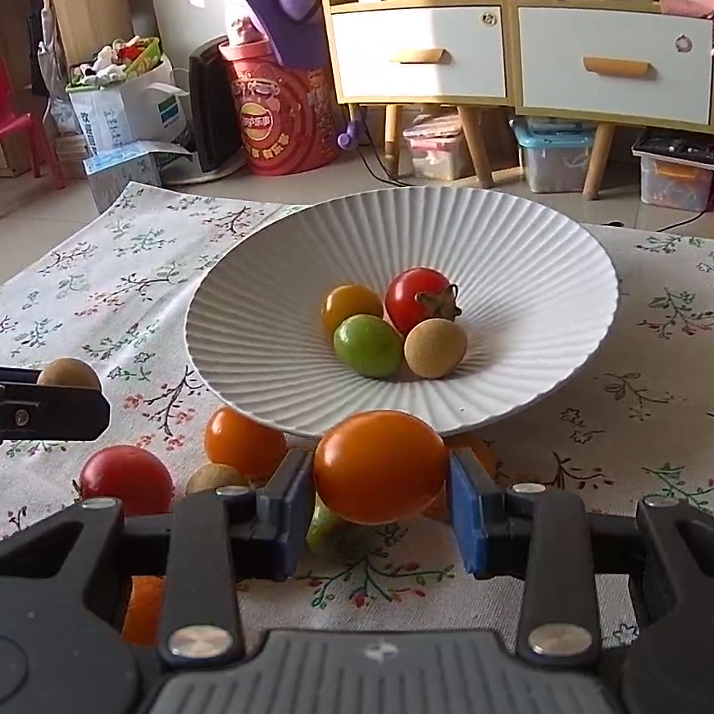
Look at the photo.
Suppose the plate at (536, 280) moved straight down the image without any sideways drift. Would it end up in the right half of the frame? yes
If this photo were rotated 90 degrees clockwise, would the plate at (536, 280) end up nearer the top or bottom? bottom
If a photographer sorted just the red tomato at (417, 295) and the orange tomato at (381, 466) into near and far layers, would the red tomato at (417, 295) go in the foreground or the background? the background
